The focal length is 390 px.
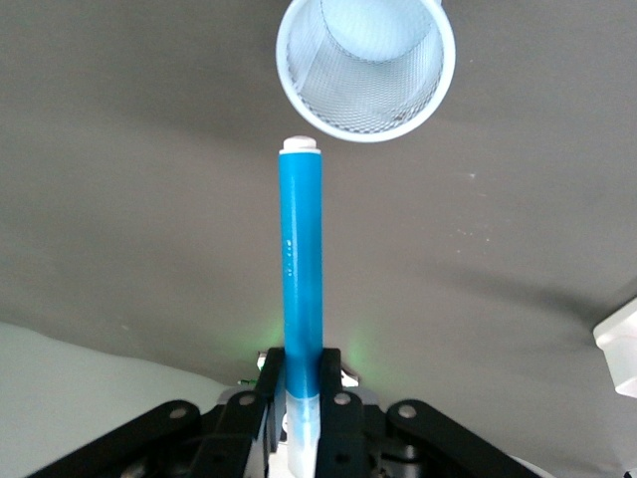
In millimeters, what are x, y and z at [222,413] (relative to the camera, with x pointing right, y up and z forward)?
(-29, -51, 113)

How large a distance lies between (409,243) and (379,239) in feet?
0.109

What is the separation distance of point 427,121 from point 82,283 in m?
0.629

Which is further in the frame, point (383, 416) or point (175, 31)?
point (175, 31)

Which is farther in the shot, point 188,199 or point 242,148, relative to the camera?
point 188,199

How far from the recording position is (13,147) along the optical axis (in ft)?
1.466

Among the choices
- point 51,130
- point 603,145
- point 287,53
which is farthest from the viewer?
point 51,130

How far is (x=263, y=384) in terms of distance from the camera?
13.2 centimetres

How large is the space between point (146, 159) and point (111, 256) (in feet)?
0.762

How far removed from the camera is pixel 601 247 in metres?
0.377

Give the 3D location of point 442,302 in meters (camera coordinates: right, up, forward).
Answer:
(0.155, -0.079, 0.494)

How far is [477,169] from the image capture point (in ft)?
1.125

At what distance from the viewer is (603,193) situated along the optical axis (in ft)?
1.096

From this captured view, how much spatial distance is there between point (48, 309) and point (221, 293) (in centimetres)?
44.7

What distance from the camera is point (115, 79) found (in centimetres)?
35.1

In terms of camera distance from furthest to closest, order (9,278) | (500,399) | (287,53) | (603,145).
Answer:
(9,278) → (500,399) → (603,145) → (287,53)

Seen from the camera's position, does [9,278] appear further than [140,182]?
Yes

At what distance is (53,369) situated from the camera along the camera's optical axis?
2.792ft

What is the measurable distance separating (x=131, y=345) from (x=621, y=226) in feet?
2.840

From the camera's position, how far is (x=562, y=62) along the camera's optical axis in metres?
0.267

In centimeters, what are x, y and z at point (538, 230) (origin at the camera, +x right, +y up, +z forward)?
(21.5, 1.0, 37.8)

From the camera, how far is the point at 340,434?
0.320ft

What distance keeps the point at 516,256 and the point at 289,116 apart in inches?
10.89
